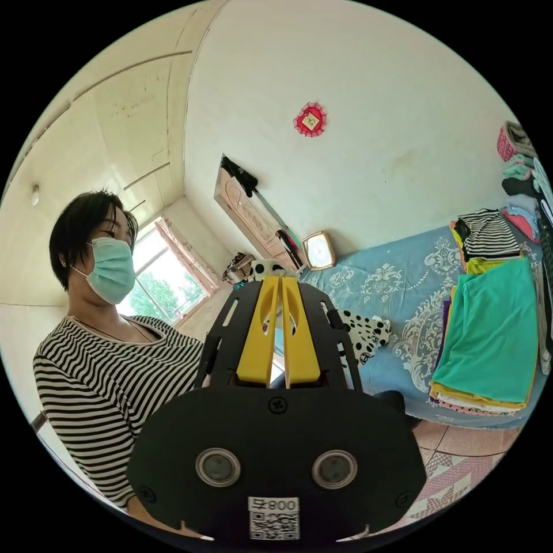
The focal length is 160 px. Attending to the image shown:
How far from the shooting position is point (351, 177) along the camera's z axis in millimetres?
861

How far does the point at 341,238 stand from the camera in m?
1.257

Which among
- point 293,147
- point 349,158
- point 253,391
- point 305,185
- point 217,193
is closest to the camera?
point 253,391

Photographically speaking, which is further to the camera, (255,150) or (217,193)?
(217,193)

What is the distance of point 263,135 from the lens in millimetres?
1019

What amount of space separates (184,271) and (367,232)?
3.415 meters

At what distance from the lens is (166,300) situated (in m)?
3.004

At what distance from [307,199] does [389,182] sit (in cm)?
66.9

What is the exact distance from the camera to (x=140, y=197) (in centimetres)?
206.9

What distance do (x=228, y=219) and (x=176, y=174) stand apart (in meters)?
1.515

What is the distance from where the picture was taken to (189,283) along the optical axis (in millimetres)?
3194

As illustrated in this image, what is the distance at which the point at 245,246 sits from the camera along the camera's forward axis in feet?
8.864

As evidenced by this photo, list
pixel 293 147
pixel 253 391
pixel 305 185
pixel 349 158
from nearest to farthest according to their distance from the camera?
pixel 253 391
pixel 349 158
pixel 293 147
pixel 305 185

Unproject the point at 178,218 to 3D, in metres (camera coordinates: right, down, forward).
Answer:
(-2.119, -1.400, 3.014)

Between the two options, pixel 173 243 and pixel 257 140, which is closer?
pixel 257 140

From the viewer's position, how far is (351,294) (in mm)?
862

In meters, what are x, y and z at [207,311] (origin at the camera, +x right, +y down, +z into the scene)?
(-1.364, 0.584, 3.050)

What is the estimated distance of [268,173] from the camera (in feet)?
4.265

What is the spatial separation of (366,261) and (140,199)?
3558 millimetres

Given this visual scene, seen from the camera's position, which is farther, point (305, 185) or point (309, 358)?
point (305, 185)

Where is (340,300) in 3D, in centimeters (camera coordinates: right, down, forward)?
(37.8, 10.9, 89.3)

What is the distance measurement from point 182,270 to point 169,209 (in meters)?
1.436

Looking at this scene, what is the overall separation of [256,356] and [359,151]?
1145 millimetres
